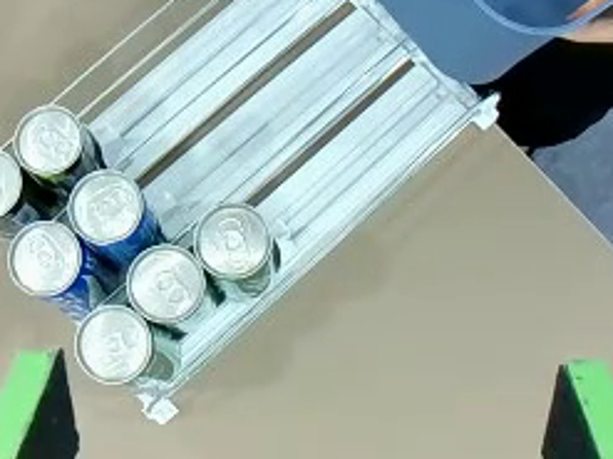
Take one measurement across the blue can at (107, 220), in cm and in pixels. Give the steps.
True size: about 4.9 cm
Edges: (85, 239), (141, 194)
Size in the image = sqrt((141 - 85)^2 + (239 - 194)^2) = 72 px
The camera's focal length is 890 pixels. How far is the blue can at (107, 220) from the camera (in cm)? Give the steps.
Depth = focal length * true size / size in the image = 890 * 4.9 / 72 = 60.6 cm
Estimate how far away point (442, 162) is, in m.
0.743
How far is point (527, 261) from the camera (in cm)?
71.7
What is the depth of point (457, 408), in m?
0.682
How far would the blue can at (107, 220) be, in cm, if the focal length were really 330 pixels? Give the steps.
Depth = focal length * true size / size in the image = 330 * 4.9 / 72 = 22.5 cm
